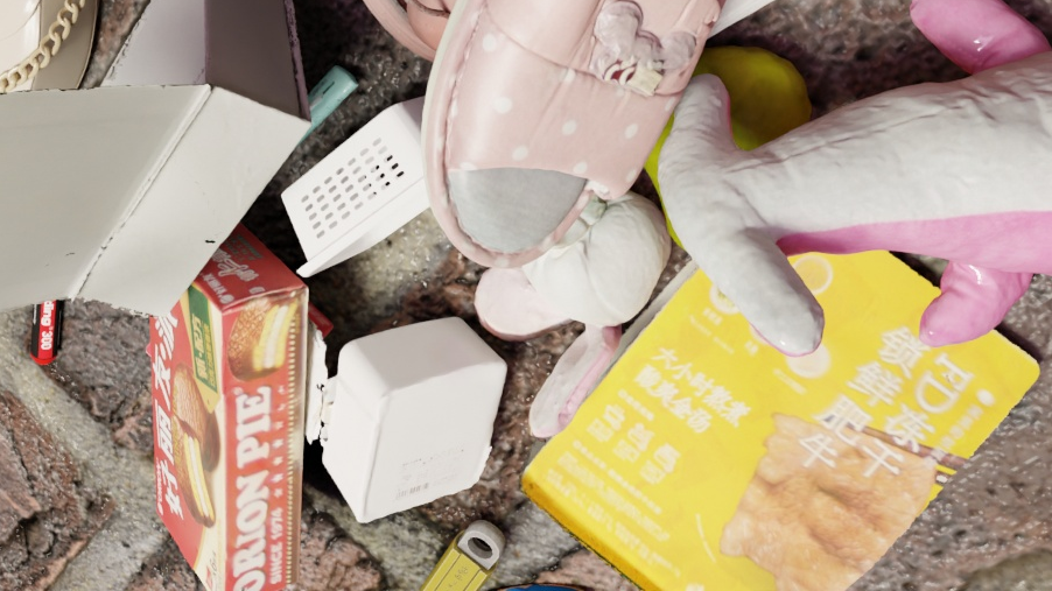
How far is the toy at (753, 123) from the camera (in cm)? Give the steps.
Opposite edges: (643, 169), (811, 102)
True size ≈ 9.0 cm
Size in pixels = √((811 - 643)² + (169 - 102)²) = 181 px
Focal length ≈ 1070 px
Distance from the camera = focal length · true size / size in pixels = 1070 · 9.0 / 181 = 53.2 cm
